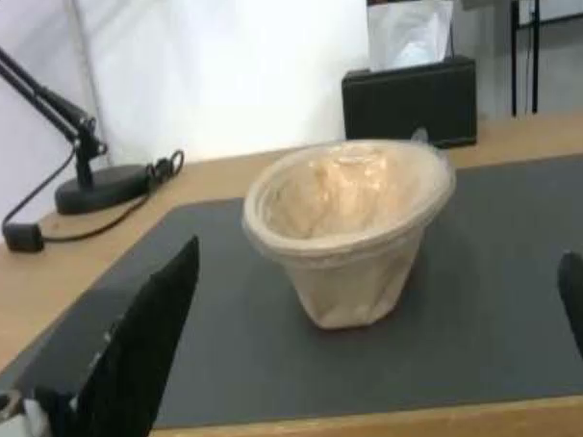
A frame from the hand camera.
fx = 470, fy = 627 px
Comparing the point at (136, 43) with the point at (89, 338), the object at greater depth is the point at (136, 43).
When the point at (203, 167) and the point at (448, 376) are compared by camera distance, the farther is the point at (203, 167).
Seen from the camera, the point at (278, 133) lies at a depth of 88.5 cm.
Between the point at (410, 97) and the point at (357, 426), the nearer to the camera turns out to be the point at (357, 426).
